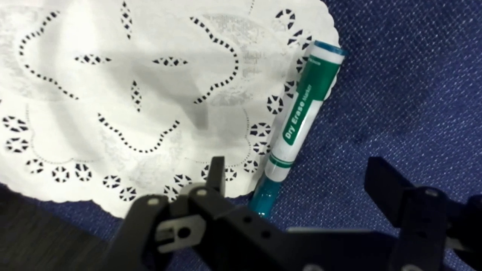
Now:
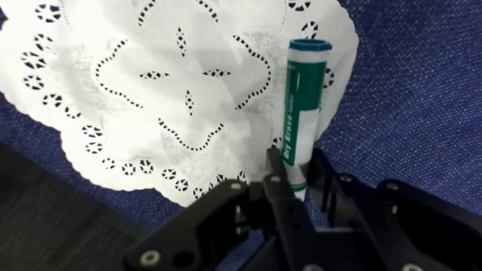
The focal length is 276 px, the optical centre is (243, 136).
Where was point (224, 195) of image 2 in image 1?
on the gripper
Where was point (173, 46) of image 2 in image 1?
[116, 25]
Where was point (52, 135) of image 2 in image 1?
out of view
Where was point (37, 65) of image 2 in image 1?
out of view
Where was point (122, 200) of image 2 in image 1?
[54, 212]
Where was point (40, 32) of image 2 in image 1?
out of view
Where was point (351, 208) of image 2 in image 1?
on the gripper
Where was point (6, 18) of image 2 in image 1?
out of view
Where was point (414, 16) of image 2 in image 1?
out of view
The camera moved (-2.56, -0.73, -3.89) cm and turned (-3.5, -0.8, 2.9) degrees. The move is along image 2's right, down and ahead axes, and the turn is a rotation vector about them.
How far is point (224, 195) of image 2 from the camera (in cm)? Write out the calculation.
Same point in image 1: it moves with the camera, so can't triangulate
Estimated depth ~ 11.3 cm
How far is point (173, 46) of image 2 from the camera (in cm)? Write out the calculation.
Same point in image 1: (116, 25)
Lens distortion: small
Without the rotation = (116, 25) rotated by (3.5, 0.8, -2.9) degrees = (111, 12)
Parallax in x = 111 - 173 = -62 px
Pixels from centre = 111 - 243 = -132 px
Depth = (focal length * move right - pixels from centre * move ahead) / parallax = (276 * (-2.56) - (-132) * (-3.89)) / (-62) = (-706.56 - 513.48) / (-62) = -1220.04 / (-62) = 19.7 cm
